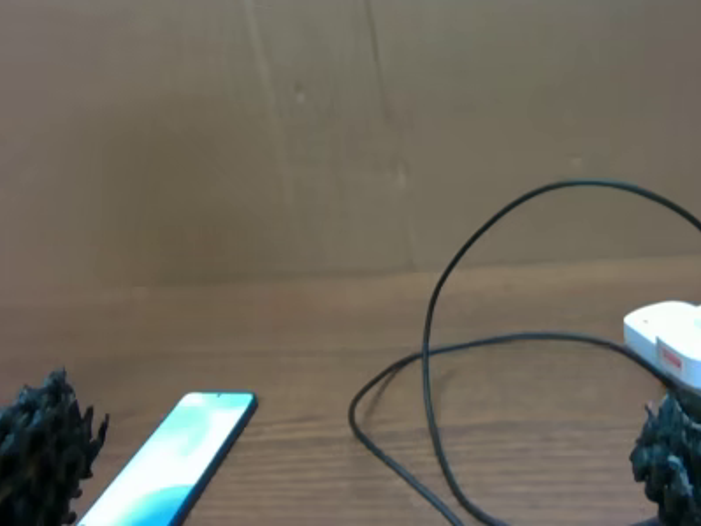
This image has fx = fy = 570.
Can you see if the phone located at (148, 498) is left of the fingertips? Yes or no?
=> Yes.
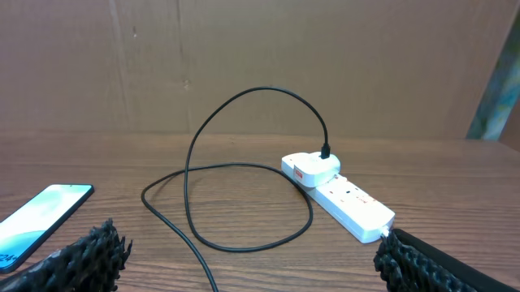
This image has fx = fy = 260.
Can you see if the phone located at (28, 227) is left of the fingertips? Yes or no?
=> Yes.
